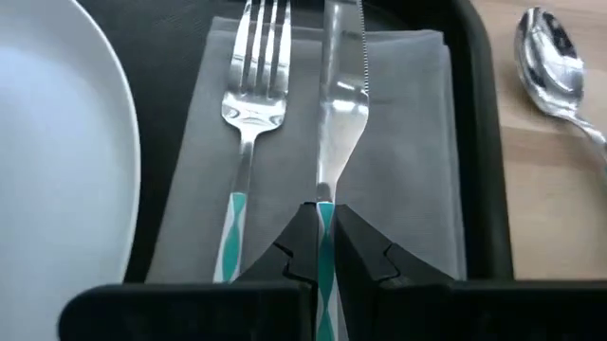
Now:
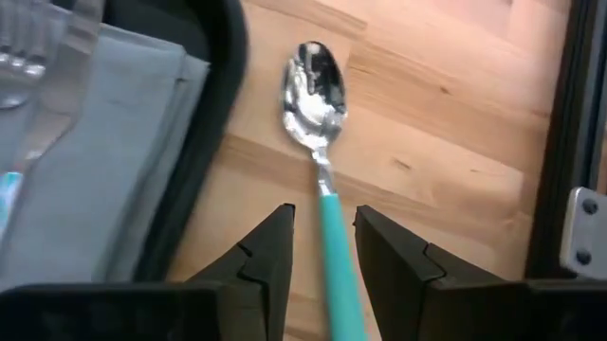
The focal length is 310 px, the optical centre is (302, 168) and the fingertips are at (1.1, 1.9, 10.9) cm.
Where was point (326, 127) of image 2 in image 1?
[579, 90]
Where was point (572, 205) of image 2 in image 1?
out of view
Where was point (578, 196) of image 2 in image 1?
out of view
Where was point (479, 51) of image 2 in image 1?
out of view
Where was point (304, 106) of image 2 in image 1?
[550, 73]
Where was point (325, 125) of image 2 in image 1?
[577, 88]
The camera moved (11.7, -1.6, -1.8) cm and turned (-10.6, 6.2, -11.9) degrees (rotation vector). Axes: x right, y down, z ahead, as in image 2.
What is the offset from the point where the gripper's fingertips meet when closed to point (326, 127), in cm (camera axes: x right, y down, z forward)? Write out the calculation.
Match in image 1: (579, 90)
Lens distortion: small
Corrected for the turn = (579, 90) rotated by (10.6, -6.2, 11.9) degrees = (550, 91)
Parallax in x = 550 - 326 = 224 px
Pixels from centre = 550 - 302 = 248 px
Depth = (focal length × move right - pixels from centre × move ahead) / parallax = (310 × 11.7 - 248 × (-1.8)) / 224 = (3627 - (-446.4)) / 224 = 4073.4 / 224 = 18.2 cm
Right of the camera = (x - centre x) × depth / focal length = (326 - 302) × 18.2 / 310 = 1.4 cm
Down from the camera = (y - centre y) × depth / focal length = (127 - 168) × 18.2 / 310 = -2.4 cm
From the fingertips = (right, down, depth) - fingertips = (1.4, -2.4, 18.2) - (1.1, 1.9, 10.9) = (0.3, -4.3, 7.3) cm
Is that point where the fingertips would close? no
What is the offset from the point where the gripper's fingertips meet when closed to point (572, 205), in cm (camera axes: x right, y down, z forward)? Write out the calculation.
Match in image 1: out of view, so can't triangulate
Estimated depth ≈ 18.2 cm
Right of the camera ≈ 16.1 cm
Down from the camera ≈ 2.2 cm
From the fingertips = (right, down, depth) - fingertips = (16.1, 2.2, 18.2) - (1.1, 1.9, 10.9) = (15.0, 0.3, 7.3) cm
Is that point where the fingertips would close? no
